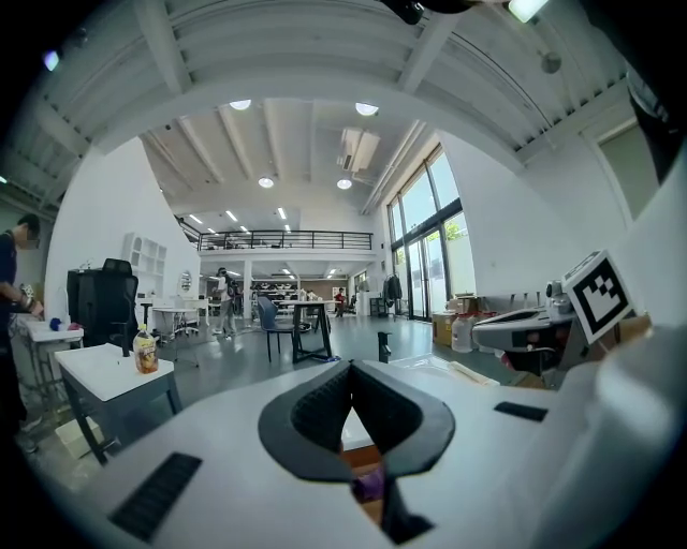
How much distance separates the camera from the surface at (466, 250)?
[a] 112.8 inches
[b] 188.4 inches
[a] 112.8 inches

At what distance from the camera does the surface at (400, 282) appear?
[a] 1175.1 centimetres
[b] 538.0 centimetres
[b] 538.0 centimetres

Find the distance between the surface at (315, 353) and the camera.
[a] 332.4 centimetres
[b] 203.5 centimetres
[b] 203.5 centimetres

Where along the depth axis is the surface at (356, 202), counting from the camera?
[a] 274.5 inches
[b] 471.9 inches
[a] 274.5 inches

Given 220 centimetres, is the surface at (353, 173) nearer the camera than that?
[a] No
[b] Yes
[a] No

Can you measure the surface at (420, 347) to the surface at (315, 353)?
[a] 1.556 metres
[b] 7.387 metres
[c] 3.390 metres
[a] 1.556 metres

